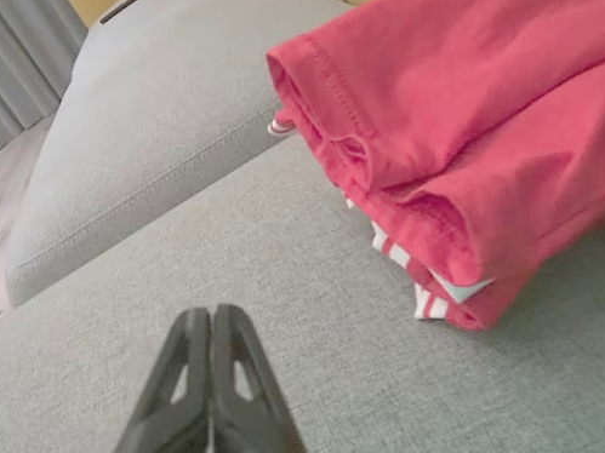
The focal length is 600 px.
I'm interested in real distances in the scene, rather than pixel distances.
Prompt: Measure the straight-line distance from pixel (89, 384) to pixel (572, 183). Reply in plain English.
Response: 22.8 cm

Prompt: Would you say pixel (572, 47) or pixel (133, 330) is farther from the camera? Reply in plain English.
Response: Pixel (133, 330), I'd say.

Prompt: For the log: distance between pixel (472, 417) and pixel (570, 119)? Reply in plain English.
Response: It comes to 9.5 cm.

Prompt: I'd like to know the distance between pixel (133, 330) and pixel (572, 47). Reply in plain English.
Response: My estimate is 22.7 cm.

